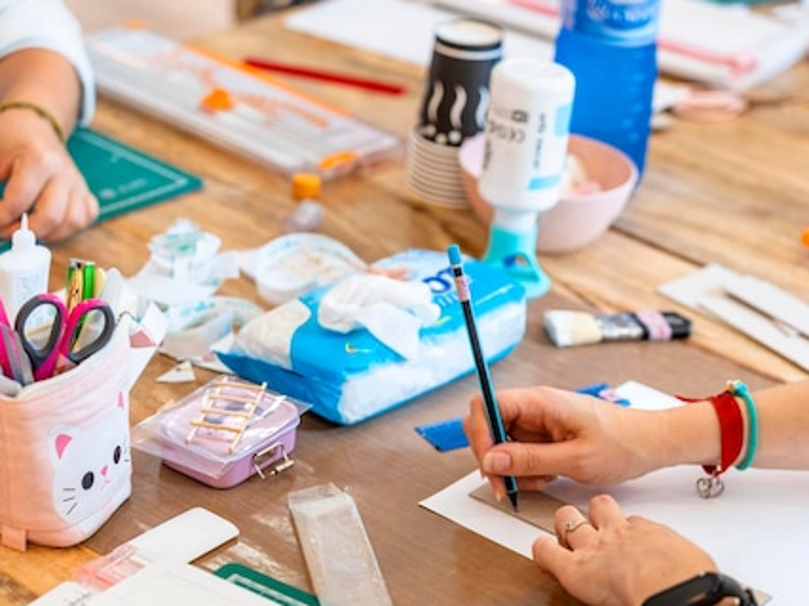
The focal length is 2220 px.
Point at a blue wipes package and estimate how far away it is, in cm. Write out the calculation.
Location: (375, 358)
Opposite edges: (226, 365), (523, 304)
Apparent span = √((523 − 226)² + (365 − 304)²) = 303 px
Real span ≈ 18.8 cm
Distance = focal length × real span / apparent span = 2220 × 18.8 / 303 = 137.7 cm
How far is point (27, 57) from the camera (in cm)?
170.0
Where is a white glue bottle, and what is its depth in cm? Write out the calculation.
Location: (525, 160)
Opposite edges: (525, 291), (532, 59)
Apparent span = √((532 − 525)² + (291 − 59)²) = 232 px
Real span ≈ 15.9 cm
Distance = focal length × real span / apparent span = 2220 × 15.9 / 232 = 152.1 cm
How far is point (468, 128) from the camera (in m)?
1.684
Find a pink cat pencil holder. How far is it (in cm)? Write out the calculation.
Location: (61, 453)
Opposite edges: (16, 548), (118, 331)
Apparent span = √((118 − 16)² + (548 − 331)²) = 240 px
Real span ≈ 13.1 cm
Distance = focal length × real span / apparent span = 2220 × 13.1 / 240 = 121.2 cm
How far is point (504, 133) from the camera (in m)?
1.517
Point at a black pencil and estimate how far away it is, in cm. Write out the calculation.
Location: (481, 361)
Opposite edges: (451, 246), (515, 508)
Apparent span = √((515 − 451)² + (508 − 246)²) = 270 px
Real span ≈ 15.9 cm
Distance = focal length × real span / apparent span = 2220 × 15.9 / 270 = 130.7 cm
